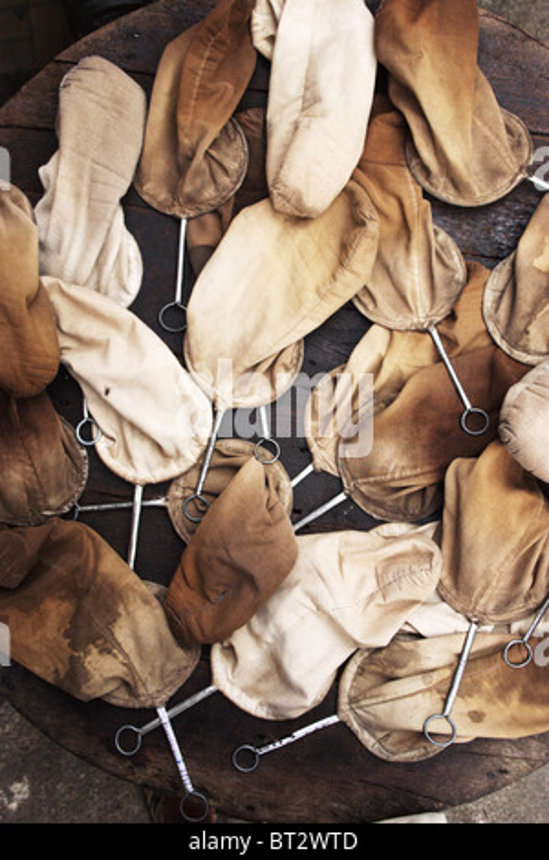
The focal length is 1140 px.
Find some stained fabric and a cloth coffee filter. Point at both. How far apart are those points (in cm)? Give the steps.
Stained fabric: at (94, 182), depth ≈ 95.0 cm
Cloth coffee filter: at (275, 293), depth ≈ 95.3 cm
Difference across the image ≈ 17.6 cm
Depth difference = 95.3 − 95.0 = 0.3 cm
Distance = √(difference across the image² + depth difference²) = √(17.6² + 0.3²) = 17.6 cm
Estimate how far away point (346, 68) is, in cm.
93.2
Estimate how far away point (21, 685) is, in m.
0.957
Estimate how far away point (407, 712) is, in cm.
93.9
